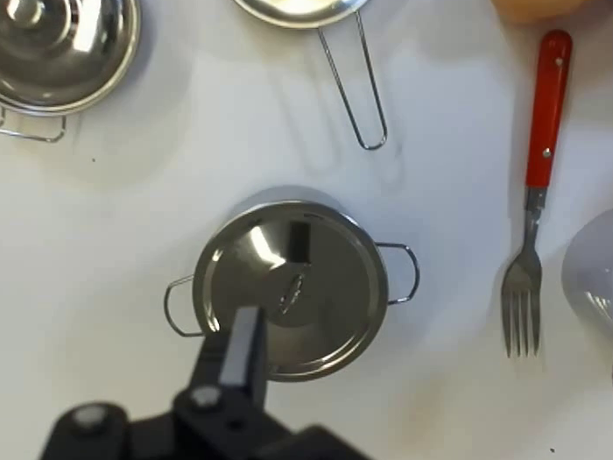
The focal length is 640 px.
The depth at the spot at (318, 205) is 322 millimetres.
In the real scene, the spot at (318, 205) and the spot at (9, 272) are separated by 201 millimetres, point to point.
In camera coordinates, the spot at (102, 391) has a depth of 412 millimetres.
